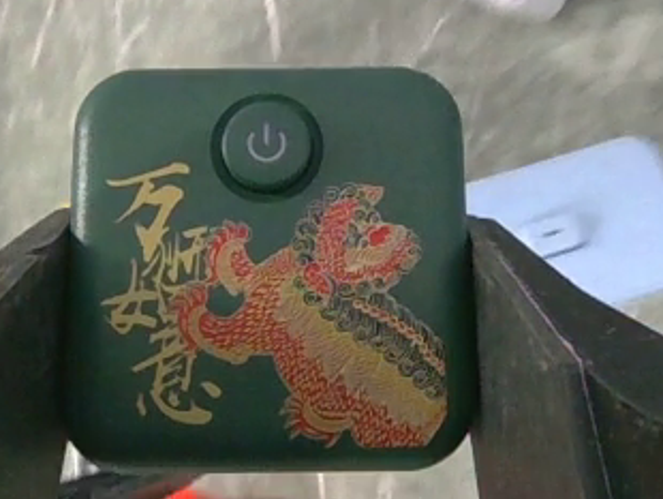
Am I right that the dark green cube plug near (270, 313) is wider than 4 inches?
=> Nope
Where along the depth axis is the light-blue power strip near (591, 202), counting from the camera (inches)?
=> Around 10.2 inches.
